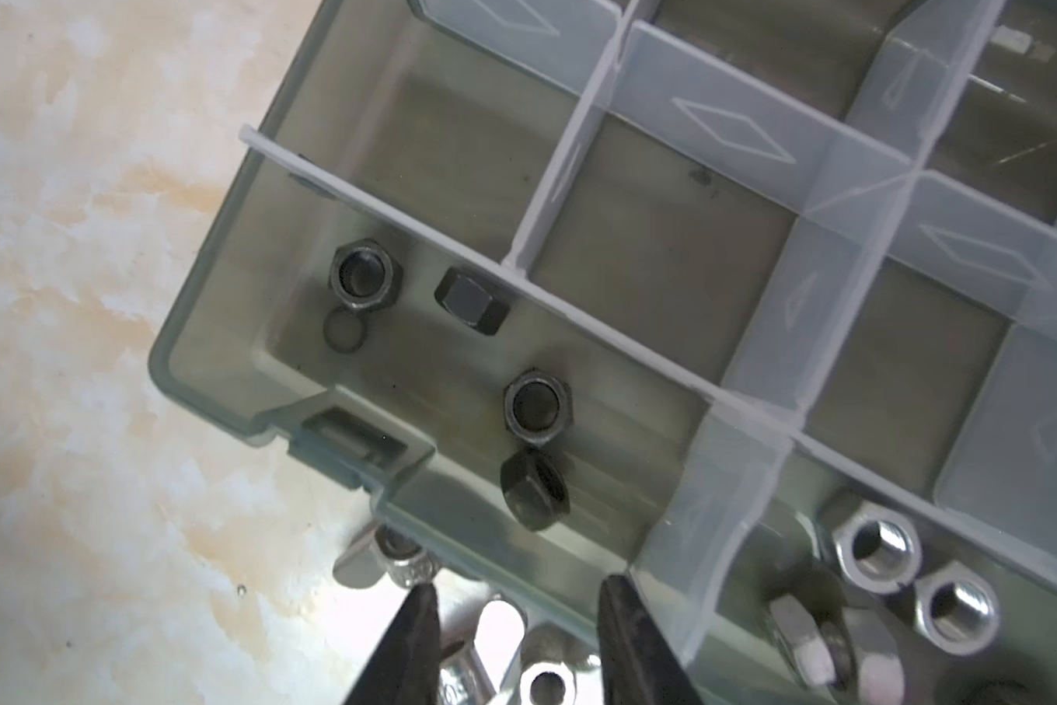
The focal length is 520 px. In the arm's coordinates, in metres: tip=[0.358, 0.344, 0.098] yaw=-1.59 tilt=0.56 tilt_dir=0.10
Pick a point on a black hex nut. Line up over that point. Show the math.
Black hex nut: at (535, 492)
Where the gripper would land: (542, 523)
Gap right in the image ≈ -0.002 m
Gap up in the image ≈ 0.009 m
Image right, in the arm's axes = (cos(yaw), sin(yaw)) = (cos(-1.59), sin(-1.59)) = (-0.019, -1.000)
Image up, in the arm's axes = (-sin(yaw), cos(yaw)) = (1.000, -0.019)
Move = gap right · image right + gap up · image up = -0.002 · (-0.019, -1.000) + 0.009 · (1.000, -0.019) = (0.009, 0.002) m
New position = tip + move = (0.358, 0.344) + (0.009, 0.002) = (0.367, 0.346) m
Distance to move = √(0.009² + 0.002²) = 0.009 m
Lined up before moving (within 0.02 m)? 0.009 < 0.02, so yes
